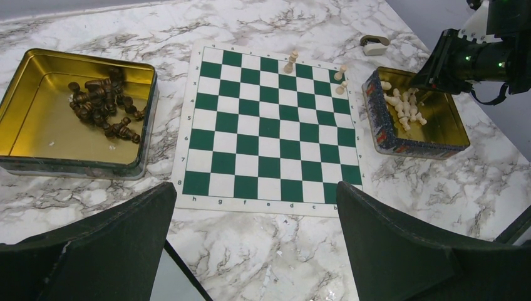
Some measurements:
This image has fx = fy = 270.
- the gold tin seen at (x=52, y=145) distance (gripper tips) (centimeters): 37
- gap fingertips the board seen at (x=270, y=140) (centimeters): 32
